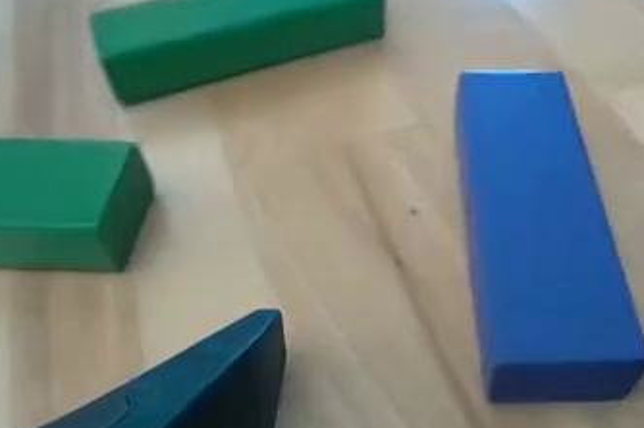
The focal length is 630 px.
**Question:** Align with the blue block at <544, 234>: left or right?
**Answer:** right

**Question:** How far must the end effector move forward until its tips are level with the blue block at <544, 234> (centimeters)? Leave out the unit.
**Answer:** 1.1

